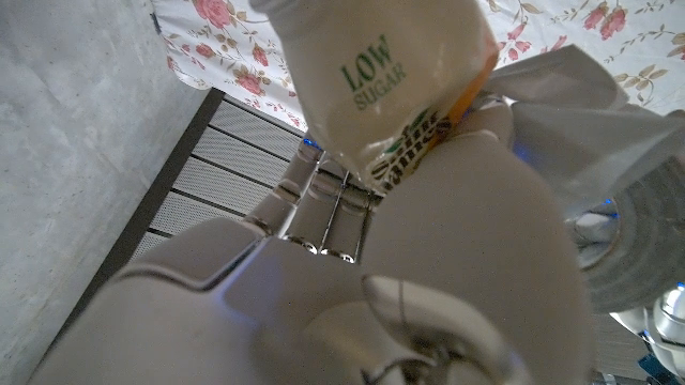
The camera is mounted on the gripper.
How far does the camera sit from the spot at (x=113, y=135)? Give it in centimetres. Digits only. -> 80.4
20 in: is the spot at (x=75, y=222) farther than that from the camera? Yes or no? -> yes
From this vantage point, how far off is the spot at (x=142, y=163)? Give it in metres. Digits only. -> 1.029
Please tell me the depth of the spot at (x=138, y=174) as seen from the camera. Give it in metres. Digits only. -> 1.032
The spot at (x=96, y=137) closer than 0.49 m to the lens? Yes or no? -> no
